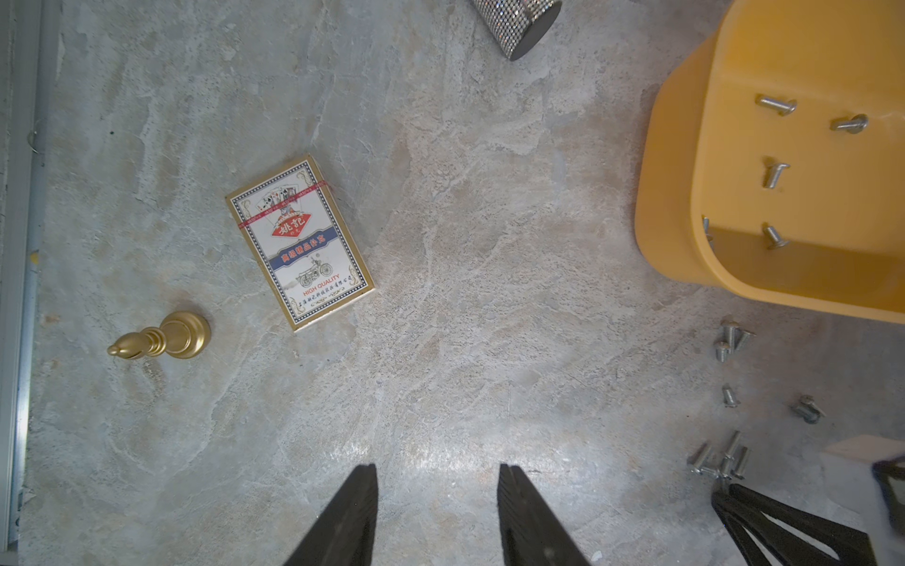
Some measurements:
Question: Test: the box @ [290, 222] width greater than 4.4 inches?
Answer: no

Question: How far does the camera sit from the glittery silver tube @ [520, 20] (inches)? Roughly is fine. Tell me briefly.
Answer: Roughly 7 inches.

